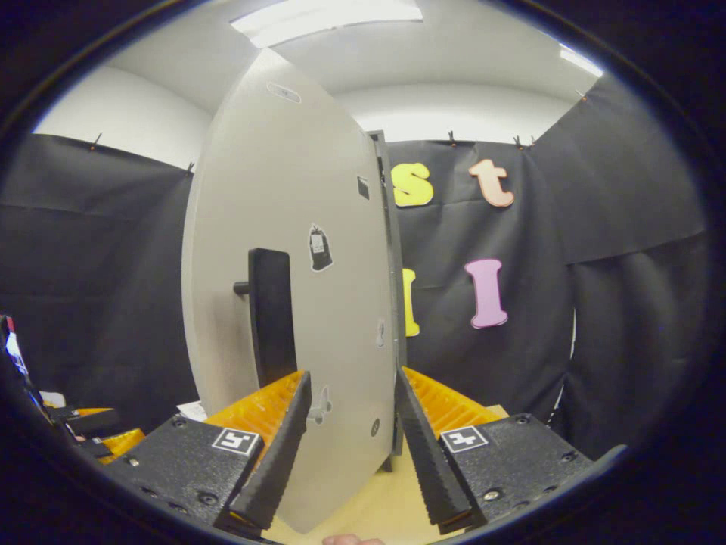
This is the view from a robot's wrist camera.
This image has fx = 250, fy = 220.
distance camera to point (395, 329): 43.6 centimetres
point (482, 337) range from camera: 88.0 centimetres
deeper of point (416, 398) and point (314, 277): Point (314, 277)
